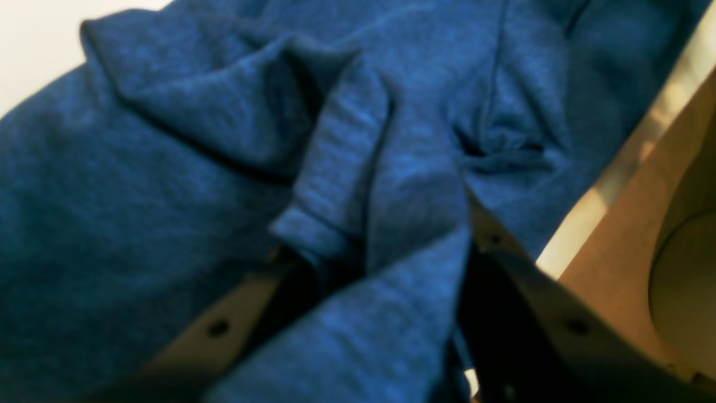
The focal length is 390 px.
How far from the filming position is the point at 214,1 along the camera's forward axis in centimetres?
13.1

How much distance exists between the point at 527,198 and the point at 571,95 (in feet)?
0.155

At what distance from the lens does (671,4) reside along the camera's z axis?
0.149 meters

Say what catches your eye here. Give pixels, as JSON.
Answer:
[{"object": "t-shirt", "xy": [381, 176]}, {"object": "counter", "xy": [622, 182]}]

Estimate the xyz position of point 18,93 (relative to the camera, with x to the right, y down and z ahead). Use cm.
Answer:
(-11.1, -3.5, 13.9)

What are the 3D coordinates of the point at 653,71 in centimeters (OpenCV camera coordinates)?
(12.7, -5.6, 15.1)

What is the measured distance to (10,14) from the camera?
136mm

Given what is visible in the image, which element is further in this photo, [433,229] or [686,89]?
[686,89]

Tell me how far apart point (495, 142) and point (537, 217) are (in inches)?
1.41

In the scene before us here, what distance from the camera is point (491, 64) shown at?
0.141 metres

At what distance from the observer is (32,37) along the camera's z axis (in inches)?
5.43

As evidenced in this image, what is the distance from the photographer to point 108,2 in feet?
0.461

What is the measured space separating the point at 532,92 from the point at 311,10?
85mm

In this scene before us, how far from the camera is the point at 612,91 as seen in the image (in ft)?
0.495

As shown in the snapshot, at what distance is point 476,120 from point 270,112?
7.3 centimetres

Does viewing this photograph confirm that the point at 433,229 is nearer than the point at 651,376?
No

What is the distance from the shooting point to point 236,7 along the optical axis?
0.129 m

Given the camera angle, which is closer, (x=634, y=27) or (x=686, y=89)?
(x=634, y=27)
